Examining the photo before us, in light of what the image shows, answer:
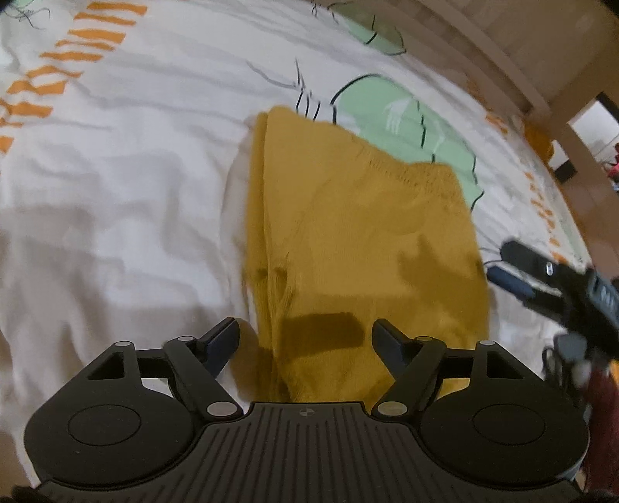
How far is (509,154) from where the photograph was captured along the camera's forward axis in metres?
0.477

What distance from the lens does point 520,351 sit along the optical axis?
23.3 cm

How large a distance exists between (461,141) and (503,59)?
0.820 metres

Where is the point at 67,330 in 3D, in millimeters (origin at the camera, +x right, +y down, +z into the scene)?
(-112, 34, 97)

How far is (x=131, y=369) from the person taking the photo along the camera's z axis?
2.76 inches

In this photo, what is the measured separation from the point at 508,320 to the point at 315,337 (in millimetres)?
242

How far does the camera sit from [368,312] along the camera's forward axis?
16.1 cm

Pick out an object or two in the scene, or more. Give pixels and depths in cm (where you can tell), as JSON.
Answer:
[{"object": "mustard-yellow knit garment", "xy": [356, 240]}, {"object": "bed cover", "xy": [128, 186], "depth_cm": 14.3}]

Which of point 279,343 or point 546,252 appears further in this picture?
point 546,252

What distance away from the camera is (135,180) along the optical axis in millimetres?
147

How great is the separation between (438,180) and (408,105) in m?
0.151

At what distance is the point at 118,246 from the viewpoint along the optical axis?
12.7cm

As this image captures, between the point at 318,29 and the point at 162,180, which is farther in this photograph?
the point at 318,29

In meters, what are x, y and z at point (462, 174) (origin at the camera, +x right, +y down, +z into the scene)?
(0.204, -0.109, 0.324)

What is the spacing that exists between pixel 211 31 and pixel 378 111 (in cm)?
22.4

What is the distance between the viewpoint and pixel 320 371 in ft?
0.463

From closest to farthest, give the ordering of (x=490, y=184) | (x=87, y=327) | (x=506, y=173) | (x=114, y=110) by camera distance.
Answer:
(x=87, y=327)
(x=114, y=110)
(x=490, y=184)
(x=506, y=173)

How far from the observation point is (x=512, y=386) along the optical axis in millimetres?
59
